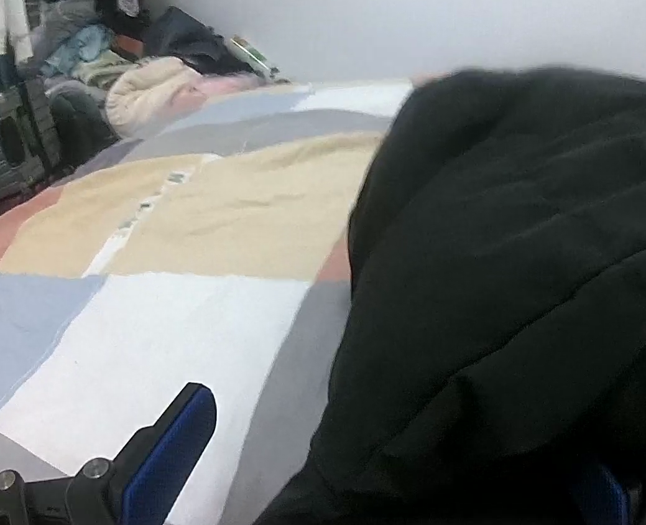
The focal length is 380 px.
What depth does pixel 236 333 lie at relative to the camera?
21.4cm

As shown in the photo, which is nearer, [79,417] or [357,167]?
[79,417]

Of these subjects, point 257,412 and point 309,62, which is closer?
point 257,412

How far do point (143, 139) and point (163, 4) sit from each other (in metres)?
1.45

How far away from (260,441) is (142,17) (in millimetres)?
1847

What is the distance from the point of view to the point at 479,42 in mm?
1297

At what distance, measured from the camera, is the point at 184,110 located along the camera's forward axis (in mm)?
778

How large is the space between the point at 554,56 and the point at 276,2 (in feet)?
4.02

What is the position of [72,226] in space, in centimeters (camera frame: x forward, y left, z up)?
(37.4, 29.4, 4.3)

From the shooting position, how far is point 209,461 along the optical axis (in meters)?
0.15

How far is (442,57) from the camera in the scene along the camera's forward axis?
4.552ft

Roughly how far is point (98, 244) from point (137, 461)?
32.0 centimetres

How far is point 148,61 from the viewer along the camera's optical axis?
4.429ft

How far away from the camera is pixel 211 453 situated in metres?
0.15

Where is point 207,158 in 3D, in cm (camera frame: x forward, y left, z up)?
(45.6, 14.8, 12.9)

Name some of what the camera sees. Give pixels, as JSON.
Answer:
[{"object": "shot", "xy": [601, 293]}]

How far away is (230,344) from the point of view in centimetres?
20.8

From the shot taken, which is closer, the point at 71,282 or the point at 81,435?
the point at 81,435
